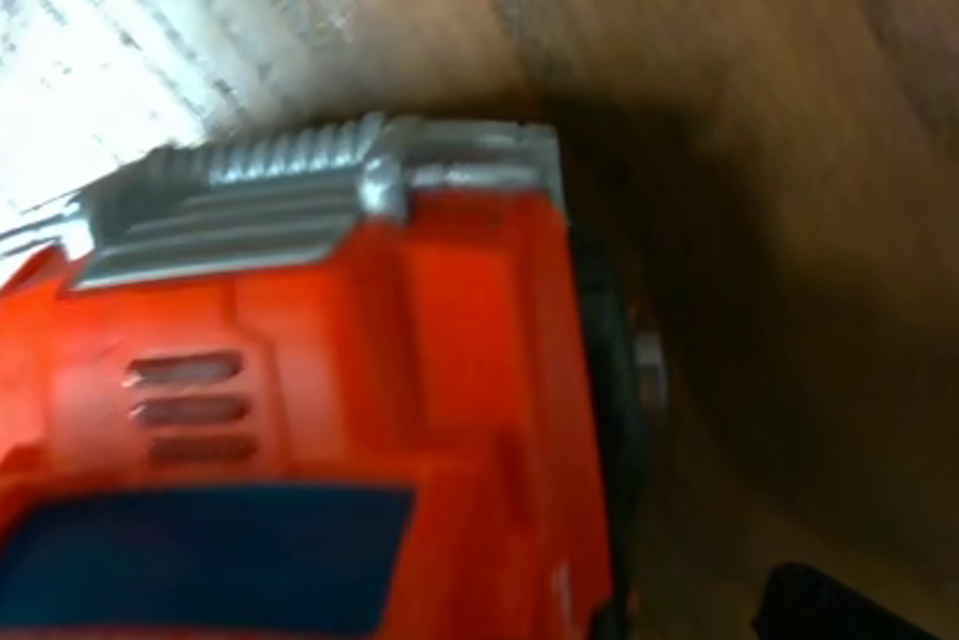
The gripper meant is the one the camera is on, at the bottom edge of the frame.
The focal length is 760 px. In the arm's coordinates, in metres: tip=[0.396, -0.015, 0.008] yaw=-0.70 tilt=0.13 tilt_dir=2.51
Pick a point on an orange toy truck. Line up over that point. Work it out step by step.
Orange toy truck: at (292, 434)
Where the gripper would land: (420, 504)
Offset right in the picture ~ -0.006 m
Offset up in the picture ~ 0.041 m
Picture right, in the arm's axes = (cos(yaw), sin(yaw)) = (cos(-0.70), sin(-0.70)) = (0.765, -0.644)
Picture up, in the arm's axes = (-sin(yaw), cos(yaw)) = (0.644, 0.765)
Move = offset right * picture right + offset up * picture up = -0.006 * (0.765, -0.644) + 0.041 * (0.644, 0.765) = (0.022, 0.035) m
New position = tip + move = (0.396, -0.015) + (0.022, 0.035) = (0.418, 0.020) m
Length of the move = sqrt(0.022**2 + 0.035**2) = 0.041 m
Lined up before moving (within 0.02 m)? 0.041 >= 0.02, so no
